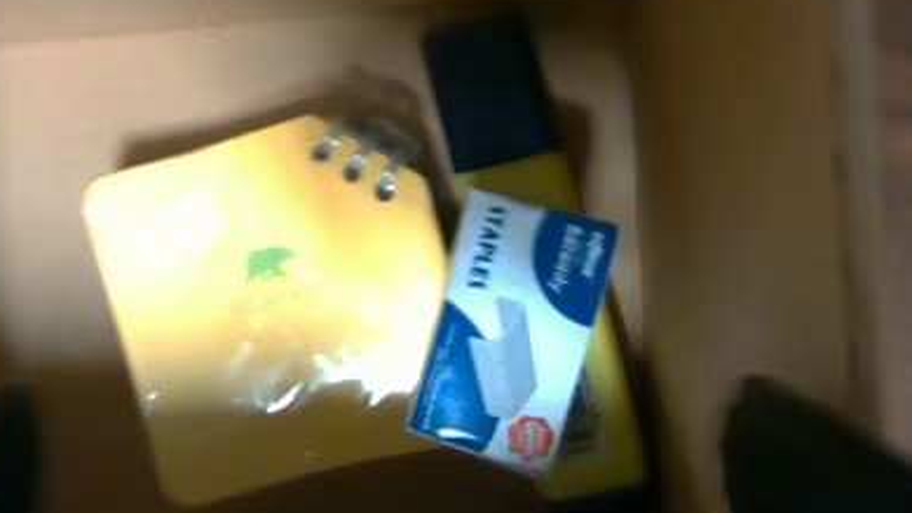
(1) lateral delta fingertips to the box near (533, 254)
Give it in cm. Answer in a sentence.
Solution: That's 3.1 centimetres right.
(2) Side of the yellow spiral-bound notepad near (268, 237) with respect to the end effector: left or right? Tell me briefly.
Solution: Left, that's it.
(3) How far in front of the end effector tip, along its axis, is the yellow spiral-bound notepad (cm)? Tell me briefly.
Solution: Close to 8.1 centimetres.
(4) After a 4.3 centimetres push forward along its pointing axis, is the end effector still shy of the box near (533, 254)? (Y/N)
Solution: Y
